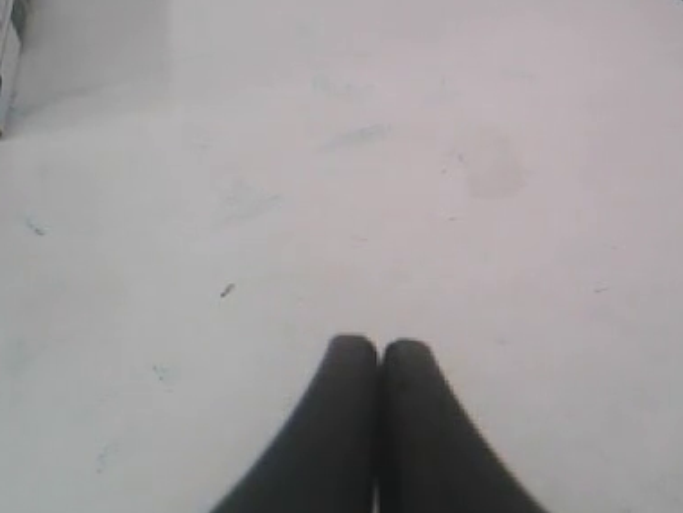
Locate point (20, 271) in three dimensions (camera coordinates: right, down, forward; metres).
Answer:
(-0.145, 0.006, 0.411)

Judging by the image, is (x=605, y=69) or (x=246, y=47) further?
(x=246, y=47)

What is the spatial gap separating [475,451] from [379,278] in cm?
28.2

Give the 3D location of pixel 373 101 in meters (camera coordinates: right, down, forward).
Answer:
(0.017, -0.084, 0.471)

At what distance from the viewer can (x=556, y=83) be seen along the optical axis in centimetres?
45.8

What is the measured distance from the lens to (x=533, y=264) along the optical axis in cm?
36.4

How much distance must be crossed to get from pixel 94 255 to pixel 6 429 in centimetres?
9.4

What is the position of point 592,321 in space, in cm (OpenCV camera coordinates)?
(9.6, 2.5, 33.7)

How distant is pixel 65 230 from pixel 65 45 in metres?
0.19

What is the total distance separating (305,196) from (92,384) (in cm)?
12.9

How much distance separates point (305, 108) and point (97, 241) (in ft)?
0.43

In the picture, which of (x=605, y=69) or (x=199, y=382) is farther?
(x=605, y=69)

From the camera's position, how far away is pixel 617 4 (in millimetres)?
510

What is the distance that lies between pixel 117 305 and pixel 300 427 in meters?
0.30

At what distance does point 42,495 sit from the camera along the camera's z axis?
1.054ft

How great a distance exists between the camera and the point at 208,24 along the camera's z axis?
1.858ft

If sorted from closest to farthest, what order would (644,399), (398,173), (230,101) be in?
(644,399)
(398,173)
(230,101)

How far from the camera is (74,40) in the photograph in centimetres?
57.6

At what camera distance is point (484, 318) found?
0.35 metres

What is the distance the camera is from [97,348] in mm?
368

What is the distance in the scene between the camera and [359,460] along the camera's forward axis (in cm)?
8.9

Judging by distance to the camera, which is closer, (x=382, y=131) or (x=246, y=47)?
(x=382, y=131)

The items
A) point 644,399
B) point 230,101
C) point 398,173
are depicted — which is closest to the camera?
point 644,399
